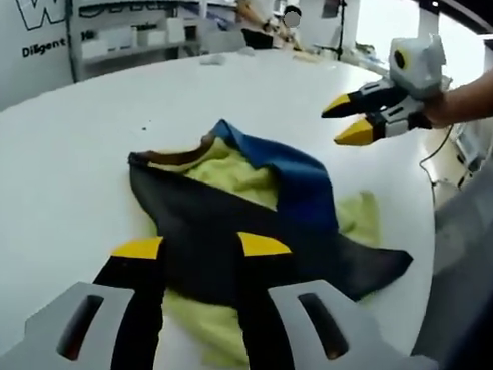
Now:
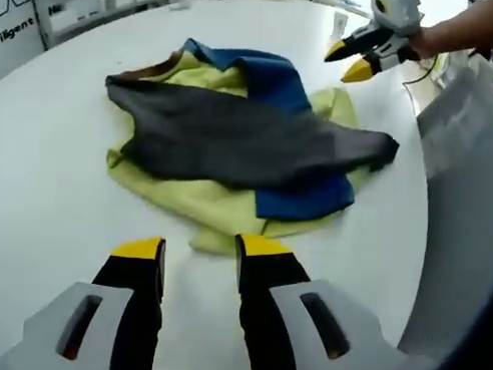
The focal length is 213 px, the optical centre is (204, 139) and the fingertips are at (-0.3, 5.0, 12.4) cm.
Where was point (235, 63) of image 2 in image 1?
[268, 166]
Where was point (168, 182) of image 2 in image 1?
[188, 302]
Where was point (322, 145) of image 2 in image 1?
[339, 273]
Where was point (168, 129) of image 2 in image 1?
[190, 240]
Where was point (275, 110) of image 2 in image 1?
[301, 228]
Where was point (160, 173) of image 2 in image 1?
[180, 289]
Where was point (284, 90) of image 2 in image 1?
[314, 204]
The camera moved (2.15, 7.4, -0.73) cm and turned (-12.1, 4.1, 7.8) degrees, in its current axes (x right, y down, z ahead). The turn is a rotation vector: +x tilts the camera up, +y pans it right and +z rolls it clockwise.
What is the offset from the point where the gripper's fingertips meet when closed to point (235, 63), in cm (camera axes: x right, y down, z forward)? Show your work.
Same point in image 1: (268, 166)
Lens distortion: too large to triangulate
Depth by eye ≈ 28.4 cm
Right of the camera ≈ 4.5 cm
Down from the camera ≈ -10.6 cm
Offset = (right, down, depth) - fingertips = (4.5, -10.6, 28.4) - (-0.3, 5.0, 12.4) = (4.8, -15.6, 16.0) cm
Between the fingers? no
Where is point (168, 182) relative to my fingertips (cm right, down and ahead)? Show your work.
Same point in image 1: (188, 302)
Lens distortion: too large to triangulate
Depth by eye ≈ 18.1 cm
Right of the camera ≈ -3.1 cm
Down from the camera ≈ 3.8 cm
Offset = (right, down, depth) - fingertips = (-3.1, 3.8, 18.1) - (-0.3, 5.0, 12.4) = (-2.8, -1.2, 5.7) cm
Between the fingers? no
